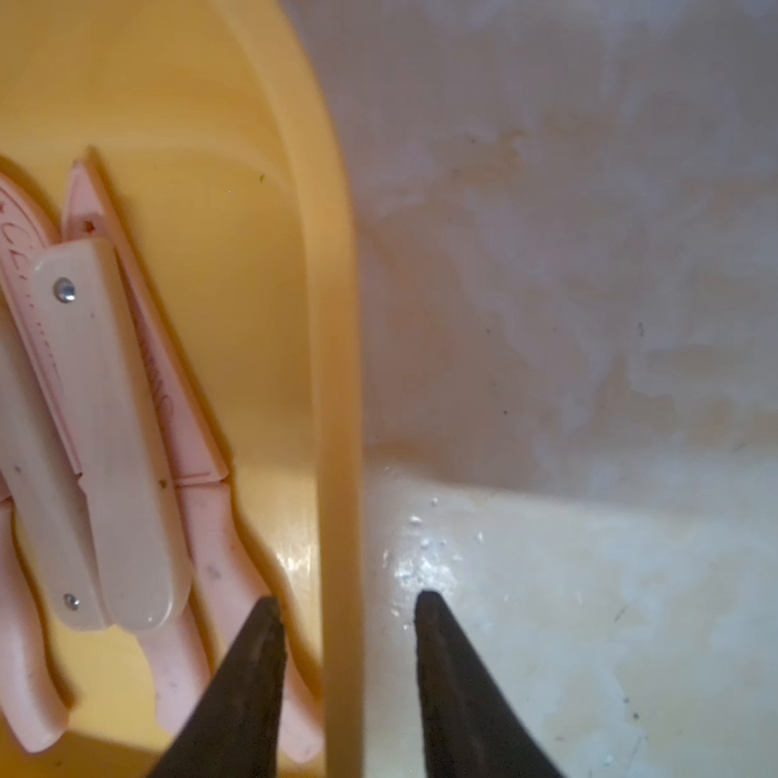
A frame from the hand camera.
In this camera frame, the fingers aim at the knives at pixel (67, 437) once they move up.
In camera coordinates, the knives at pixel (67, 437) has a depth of 14 centimeters.
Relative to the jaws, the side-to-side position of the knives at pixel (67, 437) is 9 centimeters to the left.
